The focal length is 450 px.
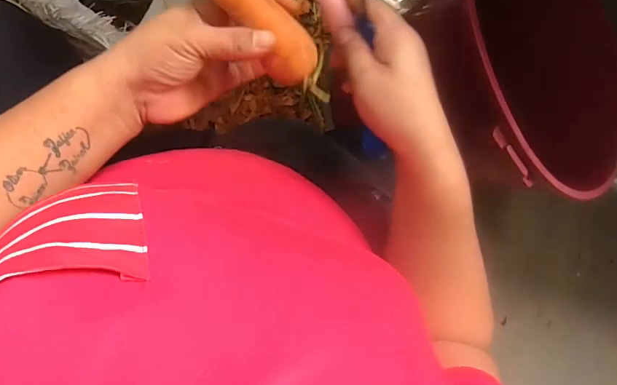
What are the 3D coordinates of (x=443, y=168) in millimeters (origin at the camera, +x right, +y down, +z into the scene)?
(101, -17, 319)

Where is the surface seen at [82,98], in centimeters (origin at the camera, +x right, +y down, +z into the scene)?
(-14.9, -6.6, 26.9)

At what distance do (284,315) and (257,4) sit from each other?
19.0cm

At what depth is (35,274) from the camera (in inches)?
7.10

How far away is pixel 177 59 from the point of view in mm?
269

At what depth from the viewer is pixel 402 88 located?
0.997 ft

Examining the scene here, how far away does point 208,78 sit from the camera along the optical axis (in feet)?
1.06

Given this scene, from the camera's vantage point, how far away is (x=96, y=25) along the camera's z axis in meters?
0.51

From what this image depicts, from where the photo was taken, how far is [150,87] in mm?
279

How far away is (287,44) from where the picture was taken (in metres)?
0.28

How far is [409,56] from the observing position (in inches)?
12.03

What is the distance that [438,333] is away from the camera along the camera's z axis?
1.147 feet

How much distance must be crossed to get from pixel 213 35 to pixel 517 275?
1.24 metres

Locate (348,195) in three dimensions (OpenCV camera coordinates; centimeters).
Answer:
(3.9, 0.3, 43.2)
